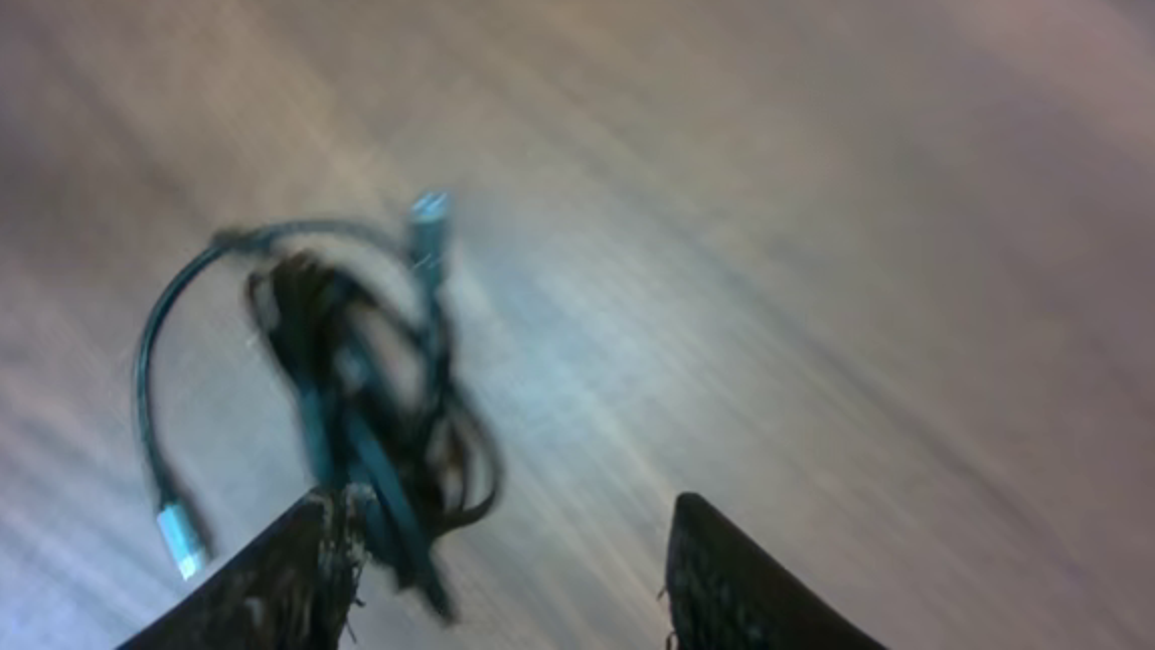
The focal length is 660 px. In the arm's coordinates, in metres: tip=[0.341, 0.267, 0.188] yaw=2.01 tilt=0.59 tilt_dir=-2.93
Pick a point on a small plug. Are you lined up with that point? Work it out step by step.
Small plug: pixel (180, 536)
Going straight down, the gripper lands at: (457, 425)
Gap right in the picture ≈ -0.113 m
Gap up in the picture ≈ -0.044 m
Picture right, in the arm's axes = (cos(yaw), sin(yaw)) = (cos(2.01), sin(2.01)) = (-0.425, 0.905)
Picture up, in the arm's axes = (-sin(yaw), cos(yaw)) = (-0.905, -0.425)
Move = gap right × picture right + gap up × picture up = -0.113 × (-0.425, 0.905) + (-0.044) × (-0.905, -0.425) = (0.088, -0.084) m
Target = tip + move = (0.341, 0.267) + (0.088, -0.084) = (0.429, 0.183) m
Distance to move = √(0.088² + (-0.084)²) = 0.122 m
Lined up (within 0.02 m)? 0.122 ≥ 0.02, so no
